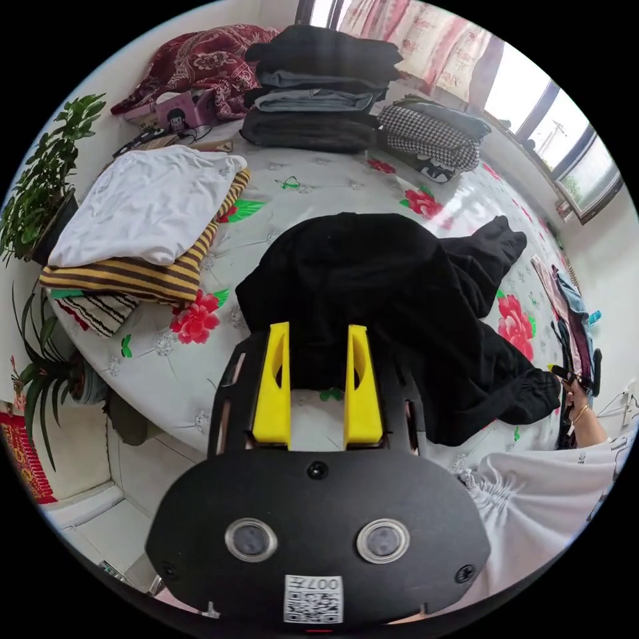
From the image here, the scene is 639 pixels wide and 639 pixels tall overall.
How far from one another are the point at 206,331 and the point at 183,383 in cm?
7.8

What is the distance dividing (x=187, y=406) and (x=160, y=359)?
0.261 feet

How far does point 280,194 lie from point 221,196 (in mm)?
125

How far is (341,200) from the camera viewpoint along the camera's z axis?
32.8 centimetres

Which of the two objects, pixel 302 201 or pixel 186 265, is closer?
pixel 186 265

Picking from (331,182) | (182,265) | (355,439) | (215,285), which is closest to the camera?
(355,439)

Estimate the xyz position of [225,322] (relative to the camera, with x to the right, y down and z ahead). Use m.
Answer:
(-0.129, -0.004, 0.234)

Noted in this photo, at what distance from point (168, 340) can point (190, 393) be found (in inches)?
3.28

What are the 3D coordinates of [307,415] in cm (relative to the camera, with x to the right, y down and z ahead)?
(-1.7, 10.3, 19.8)

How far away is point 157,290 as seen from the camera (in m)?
0.17

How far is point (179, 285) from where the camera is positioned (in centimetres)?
19.0

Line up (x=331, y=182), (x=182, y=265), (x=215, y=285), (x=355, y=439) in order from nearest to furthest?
(x=355, y=439) < (x=182, y=265) < (x=215, y=285) < (x=331, y=182)

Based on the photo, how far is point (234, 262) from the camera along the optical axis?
25.9 cm

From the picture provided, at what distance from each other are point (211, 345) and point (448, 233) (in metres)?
0.52

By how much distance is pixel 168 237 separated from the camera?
0.517 ft

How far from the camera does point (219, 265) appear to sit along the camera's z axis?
0.26m

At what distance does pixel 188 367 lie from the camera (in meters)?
0.21

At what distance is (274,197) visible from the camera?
31.0 cm

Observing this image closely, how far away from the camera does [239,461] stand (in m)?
0.05

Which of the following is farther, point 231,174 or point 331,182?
point 331,182

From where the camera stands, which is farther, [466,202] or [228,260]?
[466,202]

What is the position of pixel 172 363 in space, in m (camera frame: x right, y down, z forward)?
(-0.204, 0.052, 0.206)

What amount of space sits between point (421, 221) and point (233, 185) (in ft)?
1.27
